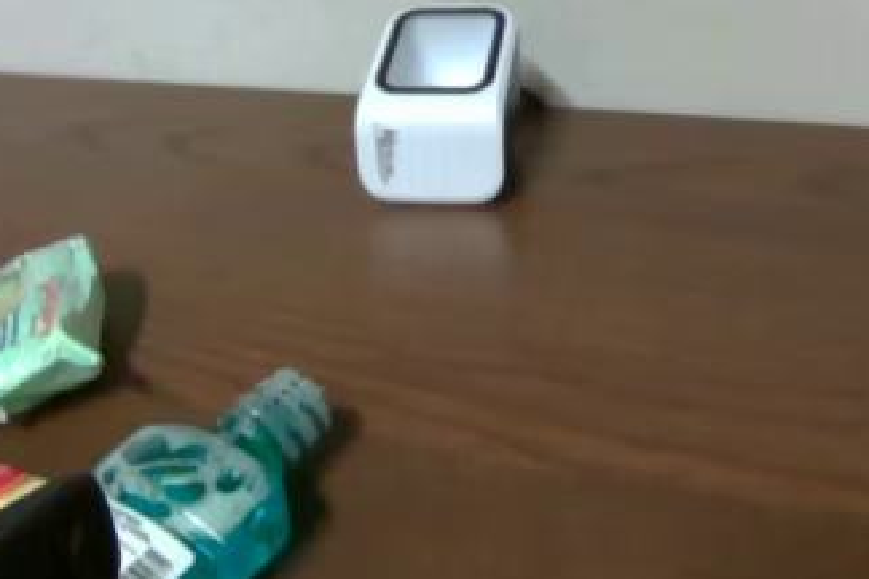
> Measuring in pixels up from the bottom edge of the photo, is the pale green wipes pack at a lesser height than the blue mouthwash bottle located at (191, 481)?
No.
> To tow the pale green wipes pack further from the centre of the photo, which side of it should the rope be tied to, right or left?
Left.
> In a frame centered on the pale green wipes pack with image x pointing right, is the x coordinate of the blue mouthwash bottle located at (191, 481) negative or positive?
Positive.
